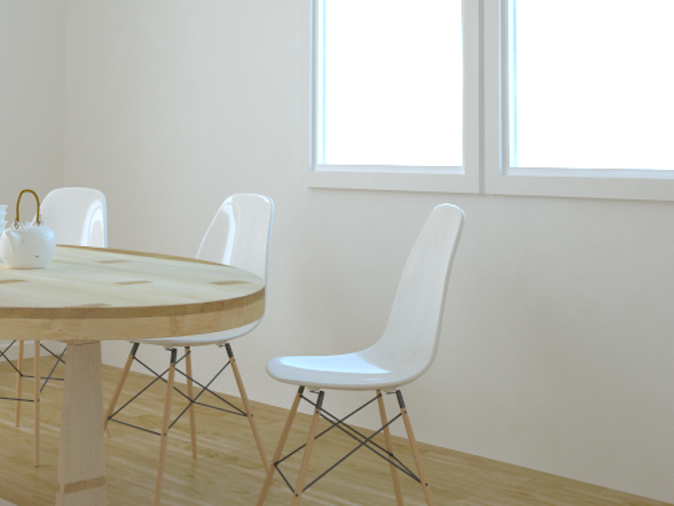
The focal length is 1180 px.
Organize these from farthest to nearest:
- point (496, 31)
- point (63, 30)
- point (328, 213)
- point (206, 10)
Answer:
point (63, 30), point (206, 10), point (328, 213), point (496, 31)

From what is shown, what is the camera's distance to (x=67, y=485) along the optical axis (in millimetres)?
2875

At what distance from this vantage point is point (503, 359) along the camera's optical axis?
4.09 meters

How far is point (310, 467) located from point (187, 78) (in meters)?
2.04

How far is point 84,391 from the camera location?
2888 mm

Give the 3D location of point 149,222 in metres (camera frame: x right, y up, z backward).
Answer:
(-0.88, 0.14, -5.58)

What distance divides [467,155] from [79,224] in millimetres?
1496

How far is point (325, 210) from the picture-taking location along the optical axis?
4696 mm

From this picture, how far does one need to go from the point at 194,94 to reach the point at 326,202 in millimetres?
988

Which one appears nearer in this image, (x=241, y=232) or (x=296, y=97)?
(x=241, y=232)

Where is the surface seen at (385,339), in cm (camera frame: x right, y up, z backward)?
(14, -24, -340)

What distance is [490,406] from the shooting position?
163 inches

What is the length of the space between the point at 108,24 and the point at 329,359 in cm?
300

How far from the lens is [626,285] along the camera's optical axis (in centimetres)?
372

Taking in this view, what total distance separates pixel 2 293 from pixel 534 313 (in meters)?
1.93

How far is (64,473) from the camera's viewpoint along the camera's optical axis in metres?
2.87

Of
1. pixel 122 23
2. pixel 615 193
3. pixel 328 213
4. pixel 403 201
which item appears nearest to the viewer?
pixel 615 193

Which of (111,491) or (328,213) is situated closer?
(111,491)

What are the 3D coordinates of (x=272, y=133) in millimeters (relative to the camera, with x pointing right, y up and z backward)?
(-270, 496, -4906)

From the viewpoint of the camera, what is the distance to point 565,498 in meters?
3.72

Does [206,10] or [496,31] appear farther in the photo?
[206,10]

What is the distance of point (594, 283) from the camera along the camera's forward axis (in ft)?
12.5

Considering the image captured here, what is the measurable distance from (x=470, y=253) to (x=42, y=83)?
2816 millimetres
